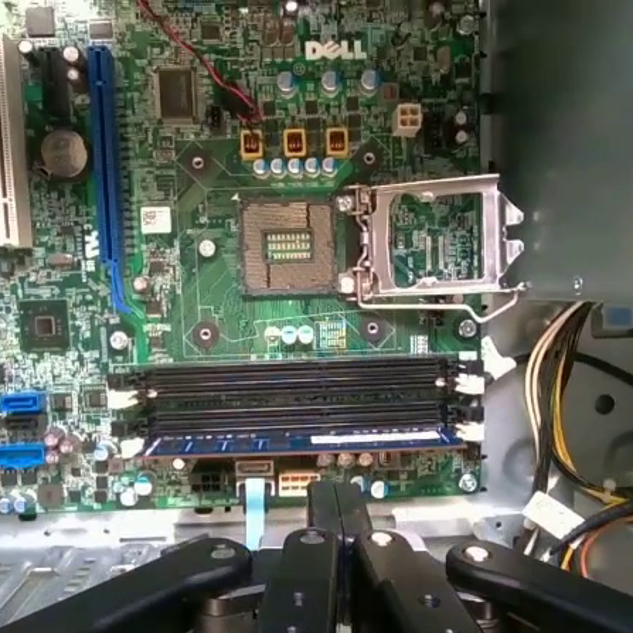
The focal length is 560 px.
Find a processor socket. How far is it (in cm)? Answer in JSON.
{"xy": [291, 245], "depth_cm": 24.6}
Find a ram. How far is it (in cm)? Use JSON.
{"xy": [308, 443], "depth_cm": 23.8}
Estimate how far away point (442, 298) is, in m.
0.242
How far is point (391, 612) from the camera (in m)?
0.090
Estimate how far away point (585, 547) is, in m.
0.234
